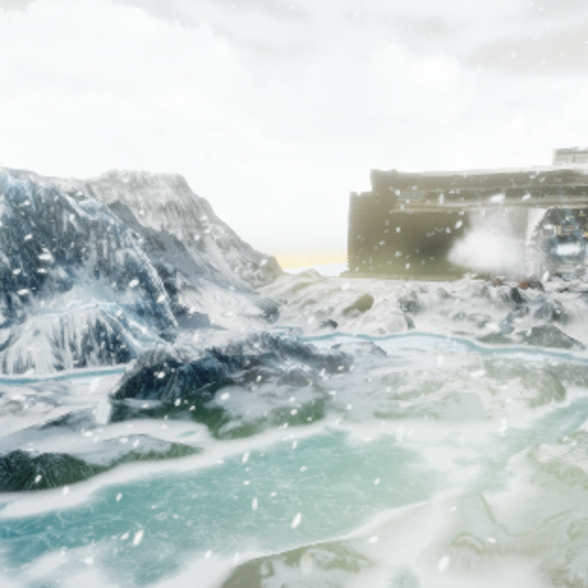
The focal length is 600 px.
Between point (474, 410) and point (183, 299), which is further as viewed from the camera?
point (183, 299)

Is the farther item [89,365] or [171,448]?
[89,365]

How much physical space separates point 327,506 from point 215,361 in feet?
16.3

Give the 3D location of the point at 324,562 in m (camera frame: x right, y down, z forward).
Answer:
(0.33, 2.76, 6.04)

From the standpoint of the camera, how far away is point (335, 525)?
25.2ft

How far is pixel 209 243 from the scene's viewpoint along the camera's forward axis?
86.5ft

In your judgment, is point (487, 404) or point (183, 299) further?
point (183, 299)

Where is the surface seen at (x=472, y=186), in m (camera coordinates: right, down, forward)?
(7.95, -4.69, 25.84)

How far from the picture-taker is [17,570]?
282 inches

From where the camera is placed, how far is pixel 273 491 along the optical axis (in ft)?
28.9

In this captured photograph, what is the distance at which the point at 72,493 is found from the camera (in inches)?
345

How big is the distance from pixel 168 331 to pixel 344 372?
280 inches

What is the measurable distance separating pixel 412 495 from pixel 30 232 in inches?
683

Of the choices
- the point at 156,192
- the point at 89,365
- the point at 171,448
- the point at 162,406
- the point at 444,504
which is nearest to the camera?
the point at 444,504

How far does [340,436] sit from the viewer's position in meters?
10.4

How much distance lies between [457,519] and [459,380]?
17.2 ft

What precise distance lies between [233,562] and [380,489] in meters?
2.70

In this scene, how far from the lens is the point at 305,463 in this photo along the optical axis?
972cm

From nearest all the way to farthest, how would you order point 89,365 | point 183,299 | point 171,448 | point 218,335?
point 171,448
point 89,365
point 218,335
point 183,299

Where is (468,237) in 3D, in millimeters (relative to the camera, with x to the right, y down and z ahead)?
(7242, -2282, 23982)

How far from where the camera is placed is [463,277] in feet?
78.3

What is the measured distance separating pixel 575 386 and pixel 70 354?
12205 millimetres

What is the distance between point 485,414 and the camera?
34.4 feet
